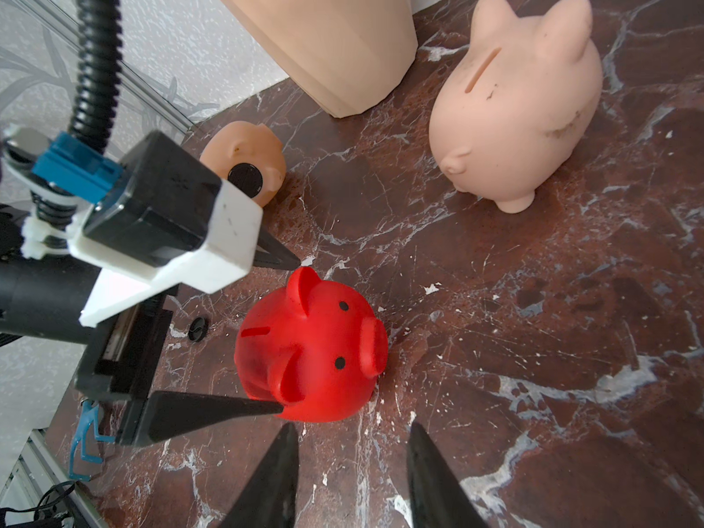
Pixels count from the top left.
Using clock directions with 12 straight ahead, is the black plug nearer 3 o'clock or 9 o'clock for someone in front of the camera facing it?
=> 3 o'clock
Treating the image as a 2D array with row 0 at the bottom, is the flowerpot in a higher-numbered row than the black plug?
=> Yes
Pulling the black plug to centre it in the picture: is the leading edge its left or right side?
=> Right
